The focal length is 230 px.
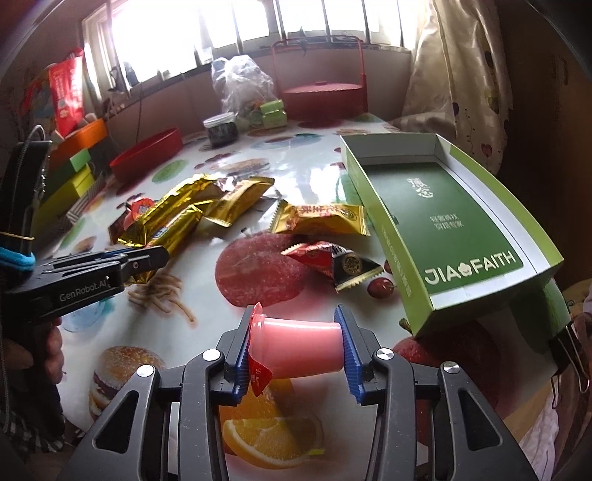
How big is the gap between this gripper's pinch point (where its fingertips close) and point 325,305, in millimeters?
24

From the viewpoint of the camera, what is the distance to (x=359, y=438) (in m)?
0.084

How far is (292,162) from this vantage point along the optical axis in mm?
298

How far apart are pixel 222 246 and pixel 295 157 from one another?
0.616 feet

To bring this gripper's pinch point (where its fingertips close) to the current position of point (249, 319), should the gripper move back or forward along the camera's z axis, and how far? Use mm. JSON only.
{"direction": "back", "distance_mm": 26}

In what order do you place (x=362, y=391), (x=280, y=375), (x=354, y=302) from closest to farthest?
(x=362, y=391), (x=280, y=375), (x=354, y=302)

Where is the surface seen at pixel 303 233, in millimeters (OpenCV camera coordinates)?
(7, -15, 185)

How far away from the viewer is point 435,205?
19.0 cm

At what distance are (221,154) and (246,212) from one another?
0.222m

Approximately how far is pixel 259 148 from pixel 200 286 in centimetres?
28.6

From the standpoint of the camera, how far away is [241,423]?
0.097 meters

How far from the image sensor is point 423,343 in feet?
0.370

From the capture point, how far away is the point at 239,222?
8.68 inches

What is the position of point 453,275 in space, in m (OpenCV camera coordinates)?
(0.115, 0.017, 0.137)

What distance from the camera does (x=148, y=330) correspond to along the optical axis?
0.145 meters

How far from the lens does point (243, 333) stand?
9.2 centimetres

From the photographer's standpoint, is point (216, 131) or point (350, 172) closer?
point (350, 172)

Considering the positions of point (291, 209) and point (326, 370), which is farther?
point (291, 209)

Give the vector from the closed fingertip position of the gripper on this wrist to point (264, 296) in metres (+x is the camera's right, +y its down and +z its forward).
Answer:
(-0.022, -0.005, 0.027)

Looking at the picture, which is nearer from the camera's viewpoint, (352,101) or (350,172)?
(350,172)

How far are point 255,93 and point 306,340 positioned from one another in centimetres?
56.3

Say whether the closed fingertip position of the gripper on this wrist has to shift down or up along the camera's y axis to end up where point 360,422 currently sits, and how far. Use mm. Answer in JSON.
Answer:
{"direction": "down", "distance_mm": 52}

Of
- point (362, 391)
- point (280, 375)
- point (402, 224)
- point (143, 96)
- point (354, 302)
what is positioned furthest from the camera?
point (143, 96)

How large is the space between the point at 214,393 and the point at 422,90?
864mm

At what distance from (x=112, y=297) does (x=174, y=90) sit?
27.11 inches

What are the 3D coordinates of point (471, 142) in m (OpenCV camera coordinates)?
(0.493, -0.307, 0.439)

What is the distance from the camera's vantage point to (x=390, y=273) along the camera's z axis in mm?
152
